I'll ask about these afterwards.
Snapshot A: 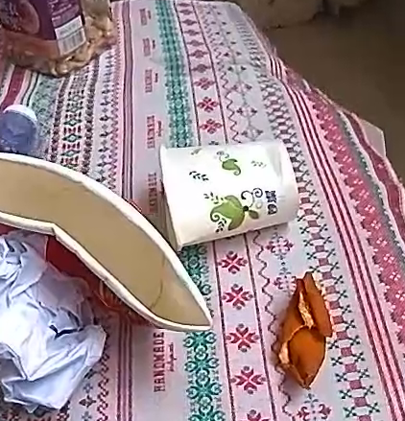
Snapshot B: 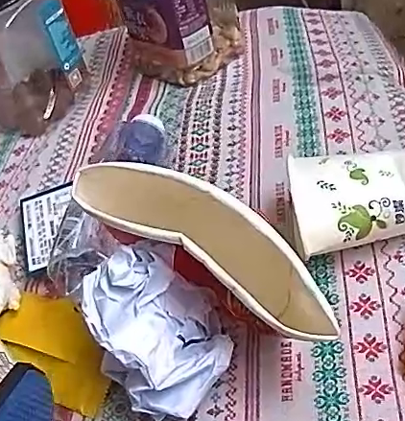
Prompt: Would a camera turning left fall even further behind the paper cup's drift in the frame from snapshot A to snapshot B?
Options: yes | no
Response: yes

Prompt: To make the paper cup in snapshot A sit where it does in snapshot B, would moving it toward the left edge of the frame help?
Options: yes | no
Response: no

